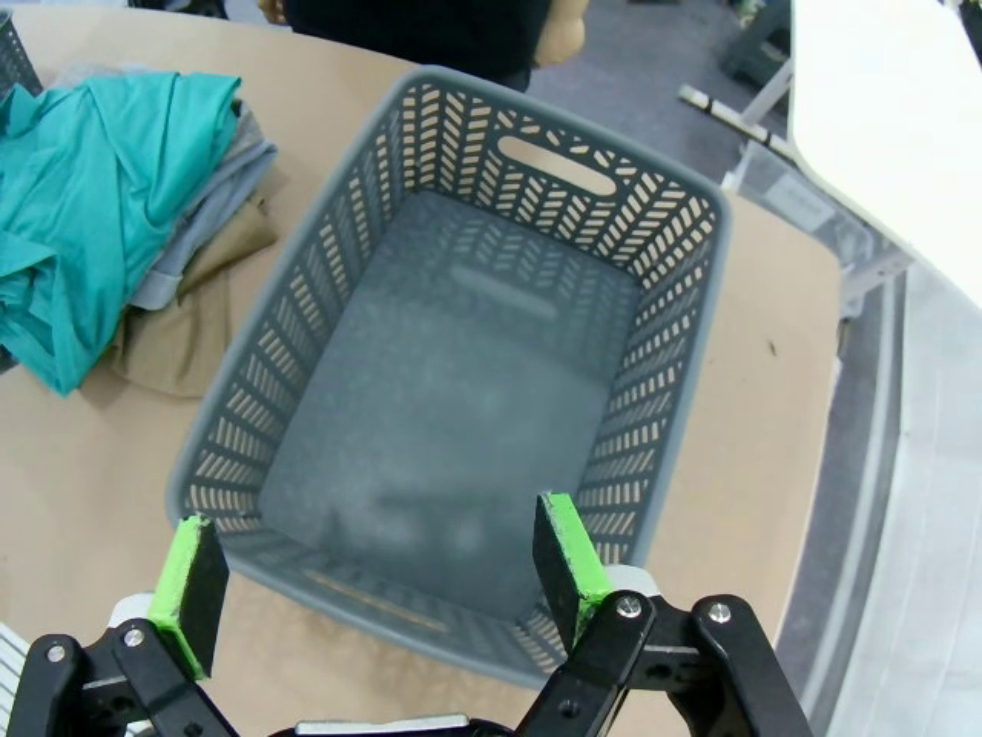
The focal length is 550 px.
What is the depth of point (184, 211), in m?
0.313
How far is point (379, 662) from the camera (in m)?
0.342
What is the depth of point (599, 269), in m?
0.436
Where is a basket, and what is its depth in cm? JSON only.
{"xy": [471, 338], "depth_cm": 40.7}
